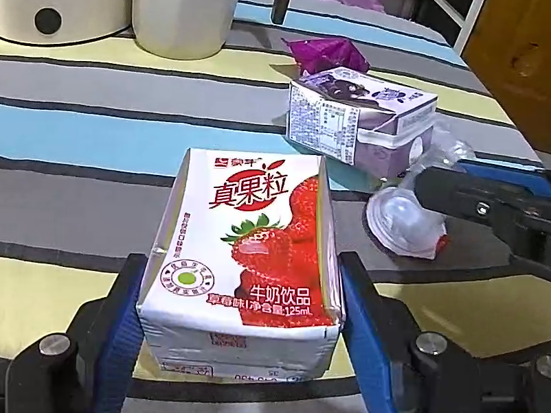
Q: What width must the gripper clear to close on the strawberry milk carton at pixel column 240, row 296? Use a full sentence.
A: The estimated width of the strawberry milk carton at pixel column 240, row 296 is 5.1 cm.
